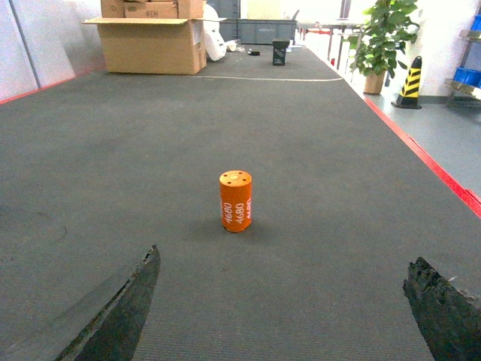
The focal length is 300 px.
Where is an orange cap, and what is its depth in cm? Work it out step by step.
Location: (237, 200)
Endpoints: (235, 170), (235, 232)
Span in pixels = 232 - 170 = 62 px
Actual span ≈ 9.1 cm
Distance = focal length × actual span / span in pixels = 300 × 9.1 / 62 = 44.0 cm
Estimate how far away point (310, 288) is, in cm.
35.8
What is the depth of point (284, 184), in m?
0.571
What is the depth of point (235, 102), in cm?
106.7
